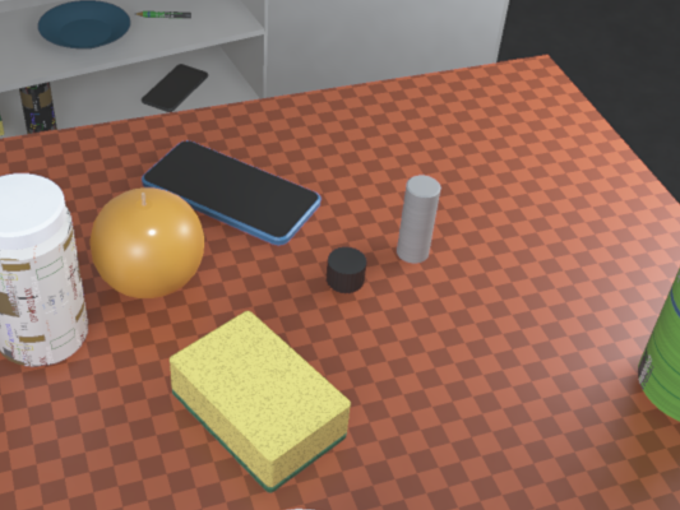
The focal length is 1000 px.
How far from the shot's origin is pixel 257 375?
65.8 centimetres

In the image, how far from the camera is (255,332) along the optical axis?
2.248 ft

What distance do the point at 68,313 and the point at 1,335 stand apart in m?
0.049

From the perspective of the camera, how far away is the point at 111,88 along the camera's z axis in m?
1.905

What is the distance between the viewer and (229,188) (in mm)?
837

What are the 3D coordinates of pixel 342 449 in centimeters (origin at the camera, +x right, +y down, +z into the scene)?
(0.2, 13.0, 66.9)

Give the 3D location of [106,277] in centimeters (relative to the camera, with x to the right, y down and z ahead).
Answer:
(-16.9, 1.6, 71.9)

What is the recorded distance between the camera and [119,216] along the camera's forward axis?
2.324ft

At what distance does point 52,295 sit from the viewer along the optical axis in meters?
0.654

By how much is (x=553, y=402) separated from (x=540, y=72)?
420 mm

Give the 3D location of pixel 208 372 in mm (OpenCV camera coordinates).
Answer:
(-87, 78, 657)

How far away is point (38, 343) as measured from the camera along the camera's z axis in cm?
67.7

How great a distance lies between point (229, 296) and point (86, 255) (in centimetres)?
12.1

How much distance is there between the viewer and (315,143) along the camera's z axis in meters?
0.902

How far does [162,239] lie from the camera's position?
704mm
